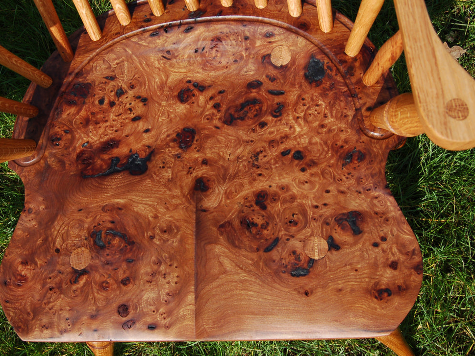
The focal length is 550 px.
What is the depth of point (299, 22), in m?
0.714
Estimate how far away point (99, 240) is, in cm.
68.5
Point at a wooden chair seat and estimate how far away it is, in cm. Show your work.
Pixel: (208, 184)
Edge pixels: (26, 199), (383, 171)
Apparent size = √((383 − 26)² + (199 − 171)²) = 358 px
Real size ≈ 45.0 cm
Depth = focal length × real size / apparent size = 550 × 45.0 / 358 = 69.1 cm
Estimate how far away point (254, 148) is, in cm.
70.5
